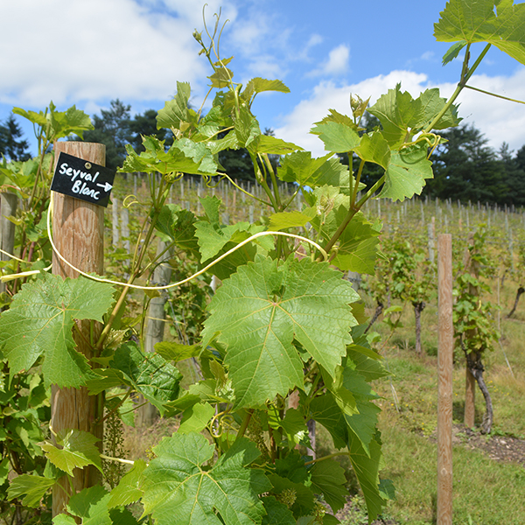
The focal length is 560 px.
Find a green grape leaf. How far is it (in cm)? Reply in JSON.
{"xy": [277, 322], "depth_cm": 71.2}
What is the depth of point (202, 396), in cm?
85.5
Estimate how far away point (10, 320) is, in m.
0.835
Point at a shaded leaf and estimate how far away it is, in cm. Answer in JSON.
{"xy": [73, 451], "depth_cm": 90.0}
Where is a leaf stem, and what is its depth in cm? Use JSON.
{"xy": [459, 86], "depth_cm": 73.4}
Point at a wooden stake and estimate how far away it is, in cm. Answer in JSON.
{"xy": [85, 257], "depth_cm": 96.3}
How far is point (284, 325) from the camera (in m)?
0.708
